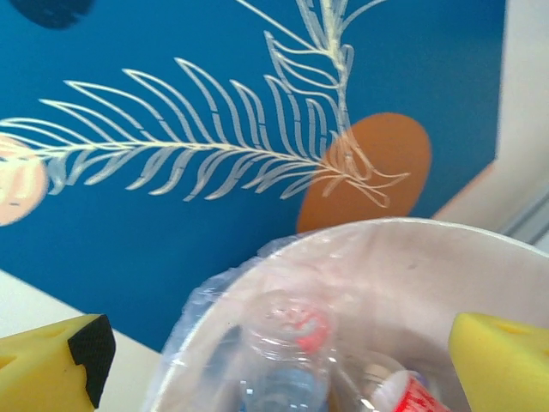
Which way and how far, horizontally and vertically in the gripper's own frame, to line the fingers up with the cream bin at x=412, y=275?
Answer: Right 10.0 centimeters, down 8.4 centimeters
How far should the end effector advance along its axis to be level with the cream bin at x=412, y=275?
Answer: 13.6 centimeters
